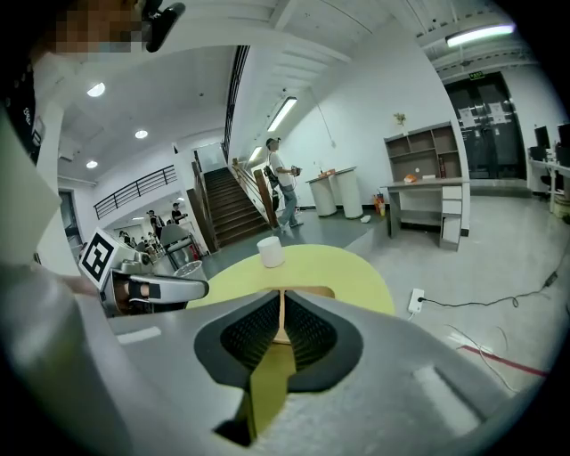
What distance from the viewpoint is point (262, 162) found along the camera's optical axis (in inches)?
179.83

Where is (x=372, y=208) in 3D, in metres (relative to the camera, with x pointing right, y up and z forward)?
(1.410, 0.259, 1.887)

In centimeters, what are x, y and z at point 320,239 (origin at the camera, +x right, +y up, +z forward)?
(43.9, -16.8, 156.9)

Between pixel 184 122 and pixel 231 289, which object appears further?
pixel 184 122

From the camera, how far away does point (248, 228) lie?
2.759 metres

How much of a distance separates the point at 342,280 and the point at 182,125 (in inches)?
266.48

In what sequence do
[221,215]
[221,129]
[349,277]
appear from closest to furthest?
[349,277], [221,215], [221,129]

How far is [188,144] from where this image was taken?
486.1cm

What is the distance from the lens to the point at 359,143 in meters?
1.634

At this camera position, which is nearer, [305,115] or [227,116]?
[305,115]

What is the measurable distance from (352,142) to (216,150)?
6543mm

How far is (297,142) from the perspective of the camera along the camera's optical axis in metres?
2.791

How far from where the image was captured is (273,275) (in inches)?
15.87

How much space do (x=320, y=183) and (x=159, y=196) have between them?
5.960 meters

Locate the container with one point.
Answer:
(308, 291)

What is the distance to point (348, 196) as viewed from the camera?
1741mm

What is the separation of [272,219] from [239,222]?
32.03 inches

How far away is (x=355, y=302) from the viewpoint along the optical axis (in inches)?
8.85
